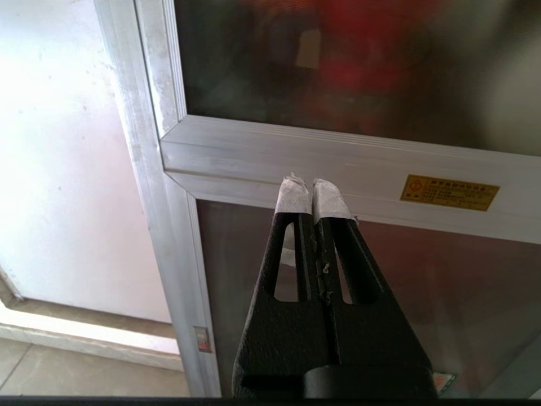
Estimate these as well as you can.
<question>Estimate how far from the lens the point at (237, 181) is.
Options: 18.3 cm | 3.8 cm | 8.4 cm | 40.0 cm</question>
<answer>40.0 cm</answer>
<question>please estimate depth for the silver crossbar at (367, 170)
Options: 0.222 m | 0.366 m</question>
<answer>0.366 m</answer>
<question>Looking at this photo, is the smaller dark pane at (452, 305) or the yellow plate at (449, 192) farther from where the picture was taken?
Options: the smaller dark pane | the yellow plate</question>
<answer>the smaller dark pane</answer>
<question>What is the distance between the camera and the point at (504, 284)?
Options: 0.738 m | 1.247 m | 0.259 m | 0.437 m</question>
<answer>0.437 m</answer>
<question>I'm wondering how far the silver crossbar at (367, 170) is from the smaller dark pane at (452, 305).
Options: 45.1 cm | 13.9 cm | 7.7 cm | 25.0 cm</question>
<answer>25.0 cm</answer>
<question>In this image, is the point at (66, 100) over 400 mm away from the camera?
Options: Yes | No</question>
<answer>Yes</answer>
